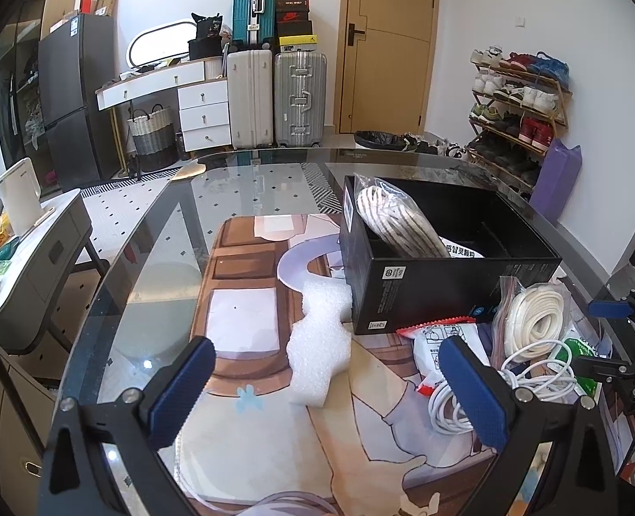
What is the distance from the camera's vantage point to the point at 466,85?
5.211 ft

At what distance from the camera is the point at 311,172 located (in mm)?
433

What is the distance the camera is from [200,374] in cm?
8.7

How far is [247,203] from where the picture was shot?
0.343m

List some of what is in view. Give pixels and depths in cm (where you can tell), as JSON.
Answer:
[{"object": "white kettle", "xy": [21, 197]}, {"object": "white foam strip", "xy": [321, 345], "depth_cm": 15.9}, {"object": "bagged striped rope coil", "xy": [395, 221]}, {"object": "black box", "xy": [421, 293], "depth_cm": 16.2}, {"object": "red-edged white packet", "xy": [434, 341], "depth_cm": 15.8}, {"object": "glass table", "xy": [164, 232]}]

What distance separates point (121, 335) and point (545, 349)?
36.1cm

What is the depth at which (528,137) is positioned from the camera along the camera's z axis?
40.21 inches

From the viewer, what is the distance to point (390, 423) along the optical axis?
138mm

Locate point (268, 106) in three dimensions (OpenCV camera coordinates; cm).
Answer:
(-33.3, -99.7, 154.0)

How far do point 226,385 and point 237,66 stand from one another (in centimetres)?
179.0

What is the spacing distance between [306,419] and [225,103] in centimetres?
183.8

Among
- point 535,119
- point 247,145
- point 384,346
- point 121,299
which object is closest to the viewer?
point 384,346

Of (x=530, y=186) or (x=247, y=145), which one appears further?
(x=247, y=145)

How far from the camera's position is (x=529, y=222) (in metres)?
0.192

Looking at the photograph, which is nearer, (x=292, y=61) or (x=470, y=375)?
(x=470, y=375)

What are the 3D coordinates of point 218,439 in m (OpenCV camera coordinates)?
(-0.060, 0.108, 0.125)

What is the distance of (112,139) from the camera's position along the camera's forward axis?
1.470 meters

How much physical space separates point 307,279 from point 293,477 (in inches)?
6.32
